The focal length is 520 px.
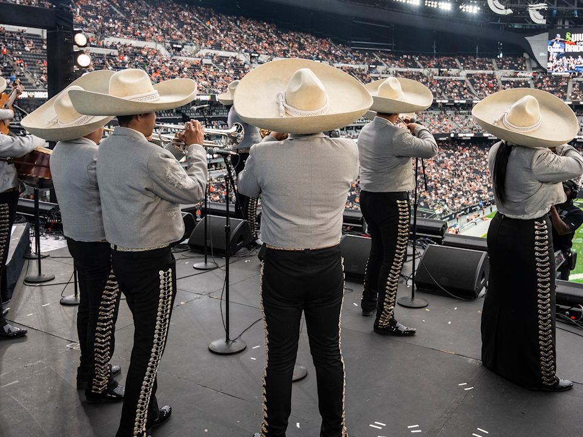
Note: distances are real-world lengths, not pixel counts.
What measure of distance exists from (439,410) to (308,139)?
69.1 inches

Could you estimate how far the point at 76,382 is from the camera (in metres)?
3.19

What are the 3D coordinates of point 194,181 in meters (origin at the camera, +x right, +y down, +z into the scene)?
(-0.44, -0.17, 2.36)

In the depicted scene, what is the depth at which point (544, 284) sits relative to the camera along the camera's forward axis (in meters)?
3.14

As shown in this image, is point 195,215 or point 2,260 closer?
point 2,260

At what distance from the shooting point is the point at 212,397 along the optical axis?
3071 millimetres

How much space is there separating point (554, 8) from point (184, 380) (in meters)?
38.9

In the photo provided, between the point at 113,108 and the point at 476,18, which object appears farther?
the point at 476,18

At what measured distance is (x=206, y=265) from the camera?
228 inches

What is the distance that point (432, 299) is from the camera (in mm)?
4747

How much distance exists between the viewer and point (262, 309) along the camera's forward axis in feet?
7.94

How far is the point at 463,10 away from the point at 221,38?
53.9 feet

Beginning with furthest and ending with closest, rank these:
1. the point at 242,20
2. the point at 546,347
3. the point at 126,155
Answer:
1. the point at 242,20
2. the point at 546,347
3. the point at 126,155

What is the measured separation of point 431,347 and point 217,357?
1.54 meters

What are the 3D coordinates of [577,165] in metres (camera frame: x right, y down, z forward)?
(1.64, -0.30, 2.94)

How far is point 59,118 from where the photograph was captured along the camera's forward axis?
293 cm

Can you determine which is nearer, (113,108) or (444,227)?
(113,108)

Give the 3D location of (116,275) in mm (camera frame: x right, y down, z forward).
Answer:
(-843, 276, 2511)

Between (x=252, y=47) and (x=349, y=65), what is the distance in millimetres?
7089

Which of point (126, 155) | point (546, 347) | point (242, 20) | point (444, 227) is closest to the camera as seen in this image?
point (126, 155)

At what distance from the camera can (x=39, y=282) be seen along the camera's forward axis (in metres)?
5.28

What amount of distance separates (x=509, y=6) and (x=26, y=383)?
39.0m

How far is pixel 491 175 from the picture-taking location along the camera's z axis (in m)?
3.28
